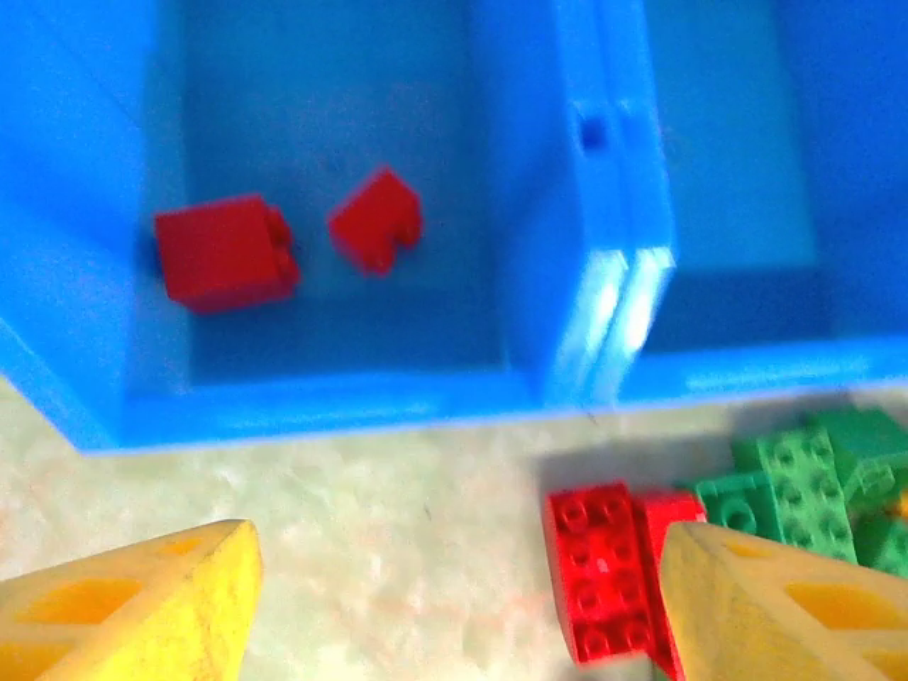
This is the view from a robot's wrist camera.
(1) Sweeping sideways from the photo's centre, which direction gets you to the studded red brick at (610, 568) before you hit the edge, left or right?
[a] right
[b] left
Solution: [a]
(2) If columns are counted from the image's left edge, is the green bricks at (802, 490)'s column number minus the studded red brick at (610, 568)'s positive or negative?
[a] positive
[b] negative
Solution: [a]
